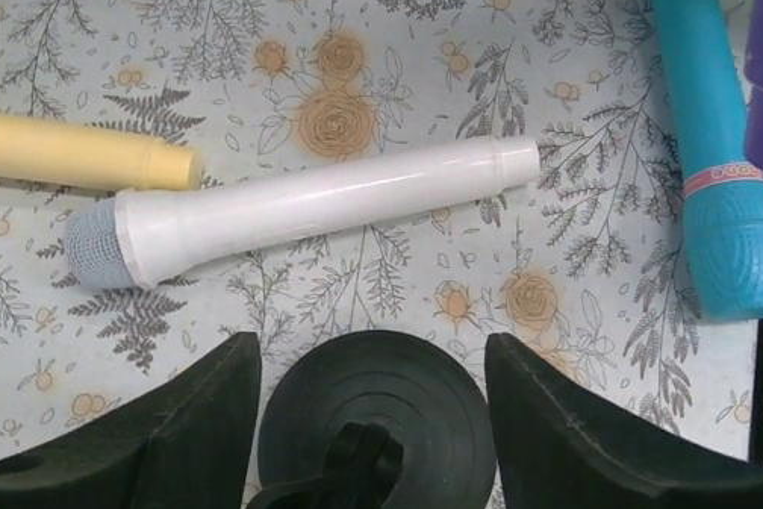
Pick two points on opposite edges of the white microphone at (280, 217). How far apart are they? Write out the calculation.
True span: about 22.7 cm
Edges: (66, 249), (530, 181)
Span in the image = sqrt((530 - 66)^2 + (249 - 181)^2) = 469 px
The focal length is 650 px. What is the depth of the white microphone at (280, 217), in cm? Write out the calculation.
Depth = focal length * true span / span in the image = 650 * 22.7 / 469 = 31.5 cm
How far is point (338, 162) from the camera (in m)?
0.353
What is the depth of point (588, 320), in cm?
32.9
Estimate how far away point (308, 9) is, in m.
0.378
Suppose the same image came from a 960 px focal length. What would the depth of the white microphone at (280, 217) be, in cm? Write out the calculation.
Depth = focal length * true span / span in the image = 960 * 22.7 / 469 = 46.5 cm
